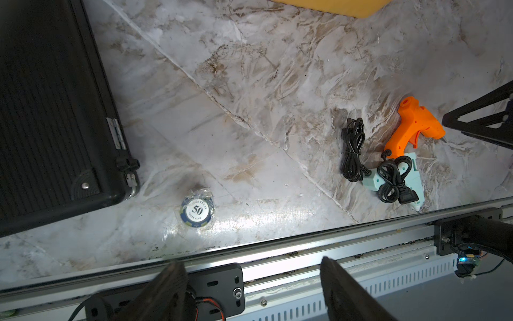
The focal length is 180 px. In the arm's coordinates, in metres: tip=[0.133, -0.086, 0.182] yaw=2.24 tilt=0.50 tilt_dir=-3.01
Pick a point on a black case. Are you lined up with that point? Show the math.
Black case: pixel (68, 166)
Spot straight below the gripper: (221, 198)
Gap right in the picture ~ -0.145 m
Gap up in the picture ~ 0.049 m
Picture right, in the arm's axes = (cos(yaw), sin(yaw)) = (cos(2.24), sin(2.24)) = (-0.620, 0.784)
Picture up, in the arm's axes = (-sin(yaw), cos(yaw)) = (-0.784, -0.620)
Move = gap right * picture right + gap up * picture up = -0.145 * (-0.620, 0.784) + 0.049 * (-0.784, -0.620) = (0.051, -0.144) m
New position = tip + move = (0.133, -0.086) + (0.051, -0.144) = (0.184, -0.230) m
Distance to move = sqrt(0.051**2 + (-0.144)**2) = 0.153 m
Lined up (within 0.02 m)? 0.153 >= 0.02, so no
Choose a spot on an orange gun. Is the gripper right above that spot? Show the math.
Orange gun: pixel (419, 122)
Spot straight below the gripper: (221, 198)
Gap right in the picture ~ 0.344 m
Gap up in the picture ~ 0.113 m
Picture right, in the arm's axes = (cos(yaw), sin(yaw)) = (cos(2.24), sin(2.24)) = (-0.620, 0.784)
Picture up, in the arm's axes = (-sin(yaw), cos(yaw)) = (-0.784, -0.620)
Move = gap right * picture right + gap up * picture up = 0.344 * (-0.620, 0.784) + 0.113 * (-0.784, -0.620) = (-0.302, 0.200) m
New position = tip + move = (0.133, -0.086) + (-0.302, 0.200) = (-0.169, 0.114) m
Distance to move = sqrt((-0.302)**2 + 0.200**2) = 0.362 m
Lined up (within 0.02 m)? 0.362 >= 0.02, so no
